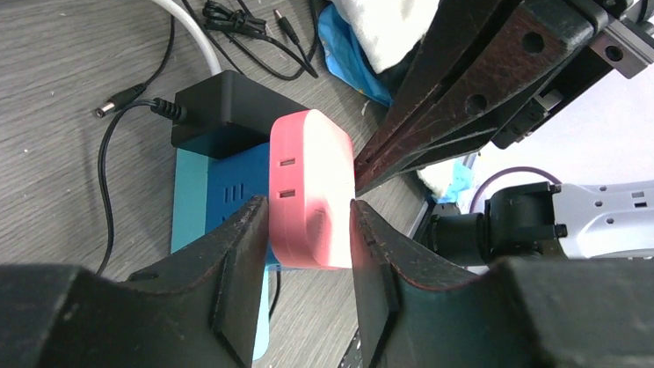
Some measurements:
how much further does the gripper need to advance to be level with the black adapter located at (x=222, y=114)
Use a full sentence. The gripper's remaining advance to be level with the black adapter located at (x=222, y=114) is 4.7 cm.
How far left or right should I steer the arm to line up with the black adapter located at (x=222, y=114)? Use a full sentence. The arm's lateral step to align the jaws with the black adapter located at (x=222, y=114) is 4.0 cm left.
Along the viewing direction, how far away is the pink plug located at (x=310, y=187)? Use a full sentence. The pink plug located at (x=310, y=187) sits 14.5 cm from the camera.
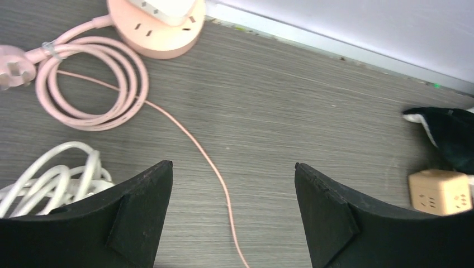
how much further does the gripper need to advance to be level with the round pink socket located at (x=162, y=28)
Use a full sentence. The gripper's remaining advance to be level with the round pink socket located at (x=162, y=28) is 17.0 cm.
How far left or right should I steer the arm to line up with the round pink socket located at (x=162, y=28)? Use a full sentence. The arm's lateral step to align the jaws with the round pink socket located at (x=162, y=28) is 7.7 cm left.
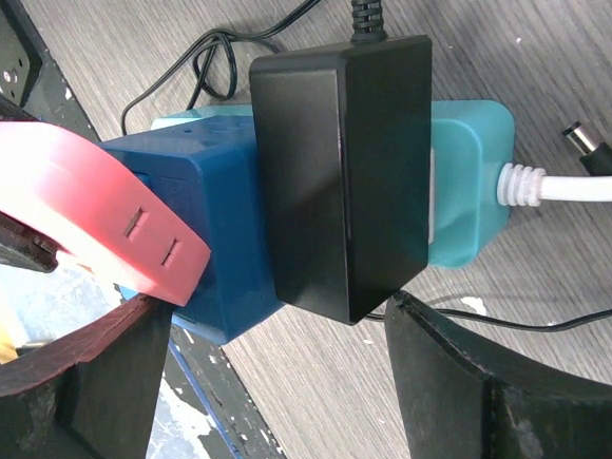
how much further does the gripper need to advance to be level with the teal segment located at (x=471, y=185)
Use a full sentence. The gripper's remaining advance to be level with the teal segment located at (x=471, y=185) is 1.2 cm.
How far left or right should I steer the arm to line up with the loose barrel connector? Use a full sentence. The arm's lateral step to align the jaws with the loose barrel connector is 9.2 cm right.
